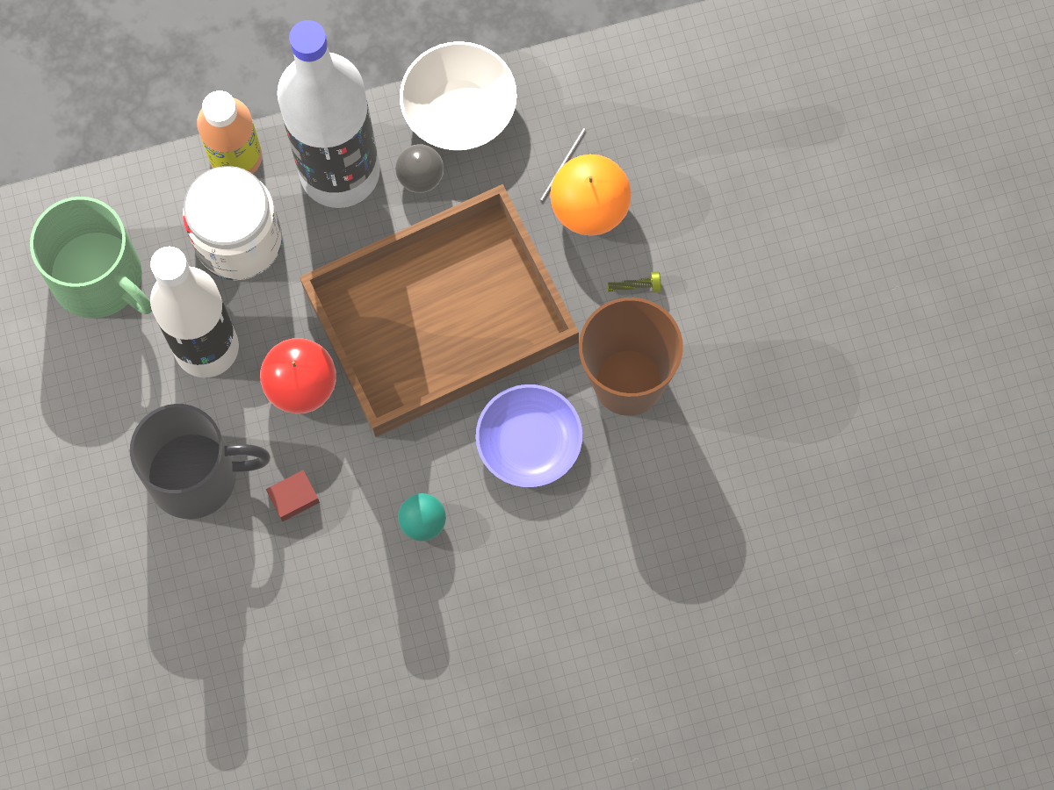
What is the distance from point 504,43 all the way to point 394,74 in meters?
0.152

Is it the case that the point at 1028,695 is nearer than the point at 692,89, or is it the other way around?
the point at 1028,695

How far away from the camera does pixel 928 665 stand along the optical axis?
7.554 feet

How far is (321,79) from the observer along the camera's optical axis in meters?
2.208

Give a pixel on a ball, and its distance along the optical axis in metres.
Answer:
(419, 168), 2.400 metres

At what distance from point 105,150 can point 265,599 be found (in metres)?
1.246

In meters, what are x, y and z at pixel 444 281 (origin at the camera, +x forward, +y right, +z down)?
(2.410, -0.076, -0.105)

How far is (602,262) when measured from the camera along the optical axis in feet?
7.926

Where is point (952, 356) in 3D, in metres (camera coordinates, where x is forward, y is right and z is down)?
(2.383, 0.390, -0.035)

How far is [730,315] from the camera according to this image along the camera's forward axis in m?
2.399

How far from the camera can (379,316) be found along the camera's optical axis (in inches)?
94.56

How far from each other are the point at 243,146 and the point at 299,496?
1.070 ft

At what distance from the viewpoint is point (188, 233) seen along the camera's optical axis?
7.717ft

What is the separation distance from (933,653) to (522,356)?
453mm

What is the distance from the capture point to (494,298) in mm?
2405

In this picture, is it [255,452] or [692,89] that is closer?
[255,452]

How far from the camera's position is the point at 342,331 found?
94.43 inches
